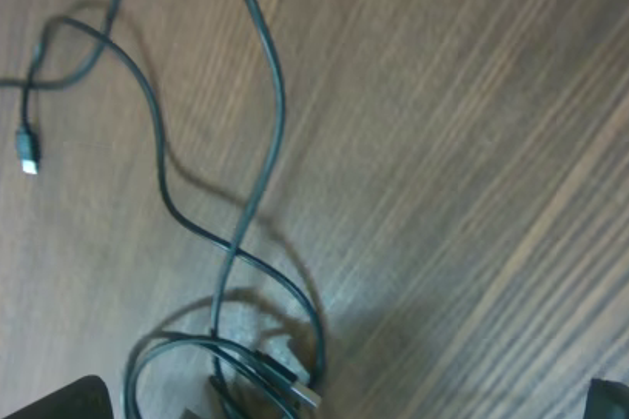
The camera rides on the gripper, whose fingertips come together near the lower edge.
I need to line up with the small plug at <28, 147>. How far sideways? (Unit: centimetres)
18.2 cm left

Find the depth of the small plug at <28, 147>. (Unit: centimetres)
27.5 cm

